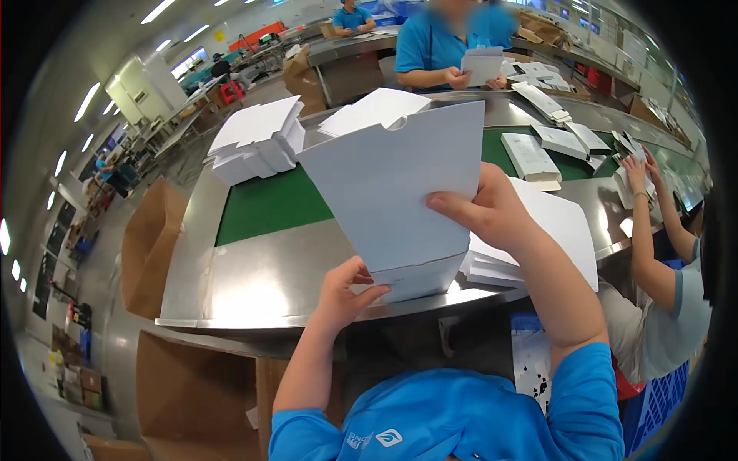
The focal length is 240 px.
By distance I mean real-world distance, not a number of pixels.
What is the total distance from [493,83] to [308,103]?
1786 mm

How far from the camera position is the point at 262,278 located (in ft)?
1.711

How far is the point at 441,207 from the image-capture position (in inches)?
6.66

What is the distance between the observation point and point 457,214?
0.559ft

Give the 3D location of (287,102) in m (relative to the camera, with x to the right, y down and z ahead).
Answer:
(-0.202, -0.396, 0.546)

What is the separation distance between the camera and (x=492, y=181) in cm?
16.4

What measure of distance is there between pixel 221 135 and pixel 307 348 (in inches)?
26.79

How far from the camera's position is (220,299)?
51.5 centimetres

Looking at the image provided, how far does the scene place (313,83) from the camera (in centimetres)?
175.1

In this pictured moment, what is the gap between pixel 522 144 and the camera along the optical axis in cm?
50.2

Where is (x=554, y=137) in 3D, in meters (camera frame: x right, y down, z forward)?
(0.567, -0.316, 0.456)

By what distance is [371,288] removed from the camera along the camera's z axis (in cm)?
31.2

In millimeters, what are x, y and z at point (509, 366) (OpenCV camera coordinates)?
(384, 313, 456)

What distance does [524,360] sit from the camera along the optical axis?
76.0 centimetres
